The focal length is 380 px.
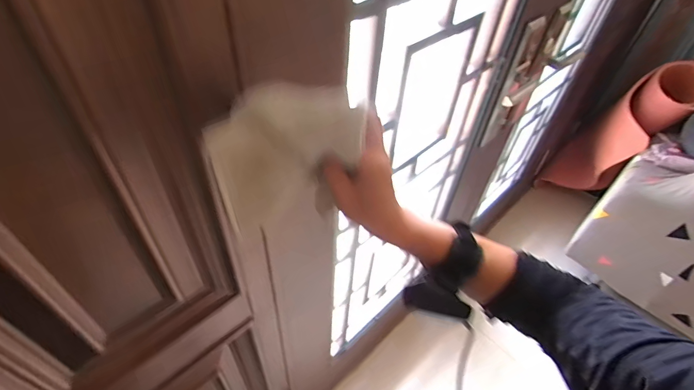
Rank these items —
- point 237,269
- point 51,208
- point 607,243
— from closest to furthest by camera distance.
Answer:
point 51,208 → point 237,269 → point 607,243

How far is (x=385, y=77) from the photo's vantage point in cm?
74.0

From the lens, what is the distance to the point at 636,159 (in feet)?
4.571

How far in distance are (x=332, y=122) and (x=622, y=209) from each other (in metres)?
1.365

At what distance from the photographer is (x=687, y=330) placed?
135.0cm

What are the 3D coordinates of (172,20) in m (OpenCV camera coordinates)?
(-0.125, -0.125, 0.270)

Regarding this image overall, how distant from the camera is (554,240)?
2197mm

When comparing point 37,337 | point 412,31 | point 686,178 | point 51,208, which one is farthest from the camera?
point 686,178

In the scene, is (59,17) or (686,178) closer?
(59,17)

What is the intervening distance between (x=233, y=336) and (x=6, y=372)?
31.7 centimetres

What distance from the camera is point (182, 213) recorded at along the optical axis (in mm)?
400

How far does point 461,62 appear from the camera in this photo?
704 millimetres

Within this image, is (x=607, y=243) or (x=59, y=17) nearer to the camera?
(x=59, y=17)

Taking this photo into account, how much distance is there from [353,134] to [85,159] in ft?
0.666

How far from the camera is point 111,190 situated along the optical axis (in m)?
0.314

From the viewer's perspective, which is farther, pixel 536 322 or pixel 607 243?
pixel 607 243

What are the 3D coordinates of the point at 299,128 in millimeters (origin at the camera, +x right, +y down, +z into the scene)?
(-36, -51, 288)

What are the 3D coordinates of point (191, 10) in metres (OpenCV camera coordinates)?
(-0.113, -0.134, 0.274)

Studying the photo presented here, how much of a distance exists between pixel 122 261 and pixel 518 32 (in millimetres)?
804

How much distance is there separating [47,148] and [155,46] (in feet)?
0.339

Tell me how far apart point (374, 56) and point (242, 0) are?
19.2cm

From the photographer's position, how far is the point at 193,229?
42.4cm

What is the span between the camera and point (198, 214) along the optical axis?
414 millimetres
